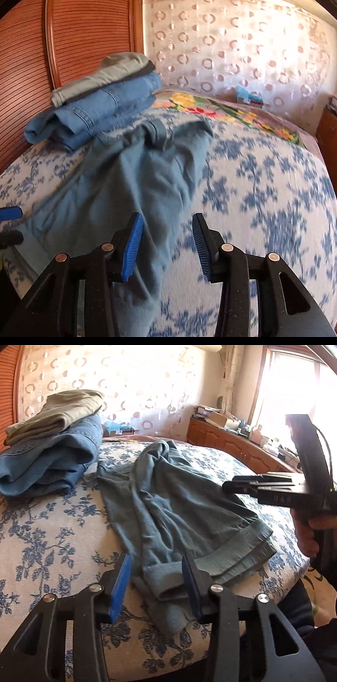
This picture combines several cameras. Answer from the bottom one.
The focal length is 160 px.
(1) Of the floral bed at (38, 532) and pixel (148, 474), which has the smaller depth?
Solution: the floral bed at (38, 532)
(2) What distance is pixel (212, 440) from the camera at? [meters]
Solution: approximately 1.703 m
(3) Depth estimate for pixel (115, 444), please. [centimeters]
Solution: approximately 39.1 cm
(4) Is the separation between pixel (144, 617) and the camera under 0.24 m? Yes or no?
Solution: yes
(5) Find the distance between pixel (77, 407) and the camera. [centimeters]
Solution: approximately 17.2 cm
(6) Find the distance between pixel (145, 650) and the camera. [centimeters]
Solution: approximately 8.7 cm
